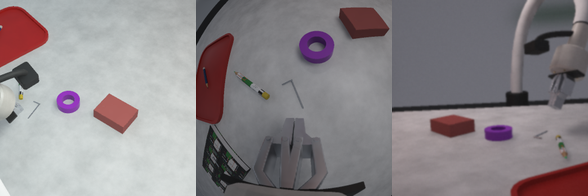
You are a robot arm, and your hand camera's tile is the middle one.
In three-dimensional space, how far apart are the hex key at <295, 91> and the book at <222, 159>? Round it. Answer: 0.25 m.
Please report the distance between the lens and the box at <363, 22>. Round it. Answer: 0.12 m.
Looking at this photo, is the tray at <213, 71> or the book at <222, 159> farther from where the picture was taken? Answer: The tray.
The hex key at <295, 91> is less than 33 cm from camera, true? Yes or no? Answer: Yes.
